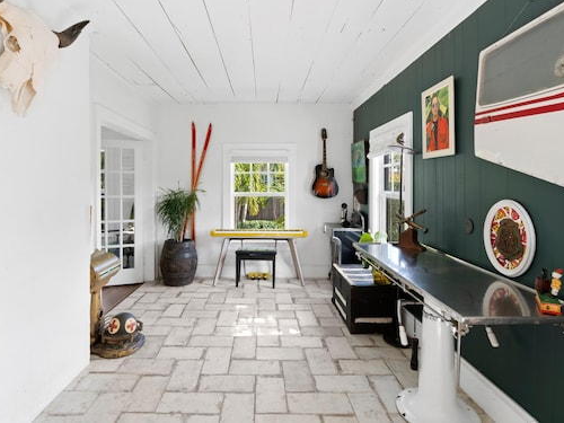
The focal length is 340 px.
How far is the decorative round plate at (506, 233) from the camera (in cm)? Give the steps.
Edge pixels: (509, 199), (509, 277)
True size ≈ 39.1 cm
Size in pixels = 277 − 199 = 78 px
Distance from the camera = focal length × true size ÷ size in pixels = 340 × 39.1 ÷ 78 = 170.4 cm
